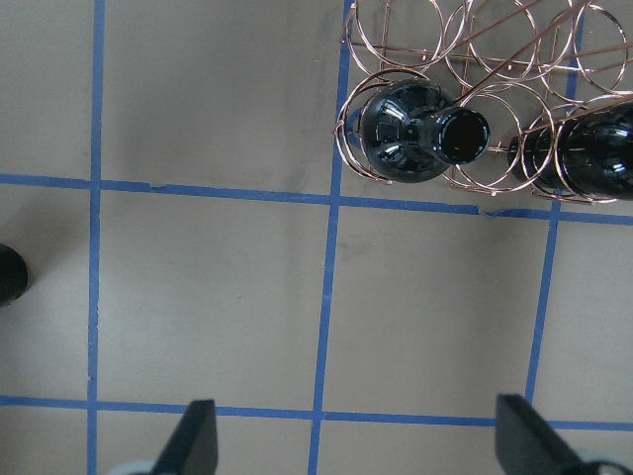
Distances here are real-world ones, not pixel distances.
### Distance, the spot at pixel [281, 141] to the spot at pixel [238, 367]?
approx. 24.8 centimetres

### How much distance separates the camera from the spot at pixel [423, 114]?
approx. 27.7 centimetres

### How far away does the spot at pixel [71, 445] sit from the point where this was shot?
approx. 50.6 centimetres

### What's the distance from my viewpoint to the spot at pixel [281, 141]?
approx. 47.1 centimetres

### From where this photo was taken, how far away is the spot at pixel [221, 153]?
approx. 47.1 centimetres

